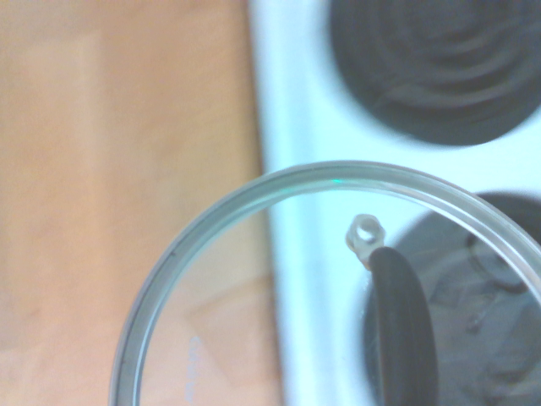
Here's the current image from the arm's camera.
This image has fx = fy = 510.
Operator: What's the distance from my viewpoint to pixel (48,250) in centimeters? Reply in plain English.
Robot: Pixel (48,250) has a depth from the camera of 36.1 centimeters.
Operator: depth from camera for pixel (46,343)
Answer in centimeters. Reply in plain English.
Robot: Pixel (46,343) is at a depth of 35.8 centimeters.
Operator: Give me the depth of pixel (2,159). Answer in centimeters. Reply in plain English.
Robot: Along the camera's viewing axis, pixel (2,159) is 36.7 centimeters out.
